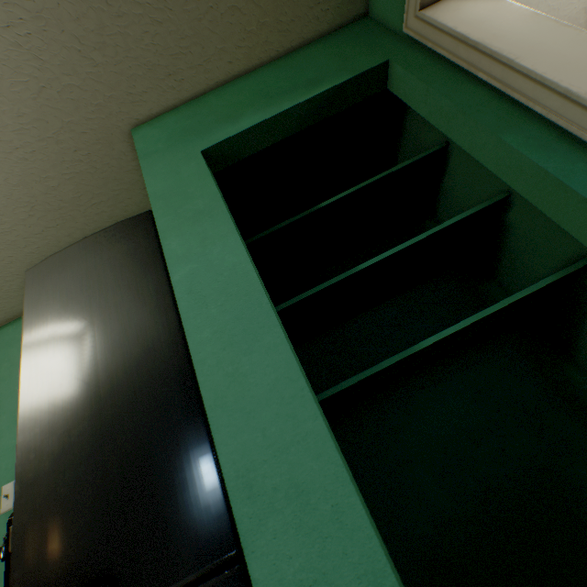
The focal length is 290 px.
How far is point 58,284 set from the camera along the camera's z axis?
1.15 m

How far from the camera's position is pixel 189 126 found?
134cm

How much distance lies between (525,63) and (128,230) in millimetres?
1499

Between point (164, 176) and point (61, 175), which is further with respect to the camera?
point (61, 175)

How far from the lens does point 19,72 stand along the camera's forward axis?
44.4 inches

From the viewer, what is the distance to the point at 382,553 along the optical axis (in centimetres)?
56

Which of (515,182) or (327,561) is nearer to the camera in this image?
(327,561)

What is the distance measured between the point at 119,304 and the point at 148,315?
0.13 metres

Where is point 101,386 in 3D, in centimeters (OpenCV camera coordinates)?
(-60, 29, 91)

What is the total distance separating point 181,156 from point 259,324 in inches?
34.7

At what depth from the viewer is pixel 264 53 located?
4.60 feet

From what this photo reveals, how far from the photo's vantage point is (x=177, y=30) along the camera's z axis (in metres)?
1.21

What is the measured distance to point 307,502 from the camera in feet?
2.04

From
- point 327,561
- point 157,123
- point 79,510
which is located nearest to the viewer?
point 327,561

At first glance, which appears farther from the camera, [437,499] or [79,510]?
[437,499]

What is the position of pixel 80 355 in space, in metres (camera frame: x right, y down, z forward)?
(-0.71, 0.21, 0.98)

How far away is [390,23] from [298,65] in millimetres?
452

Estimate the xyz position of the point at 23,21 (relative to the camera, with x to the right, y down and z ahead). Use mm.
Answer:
(-951, -957, 1033)

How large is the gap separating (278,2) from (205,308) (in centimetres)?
138

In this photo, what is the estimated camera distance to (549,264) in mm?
1159

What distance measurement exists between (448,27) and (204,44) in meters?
0.99

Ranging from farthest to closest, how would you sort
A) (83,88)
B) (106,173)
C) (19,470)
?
1. (106,173)
2. (83,88)
3. (19,470)

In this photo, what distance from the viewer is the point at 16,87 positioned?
45.4 inches
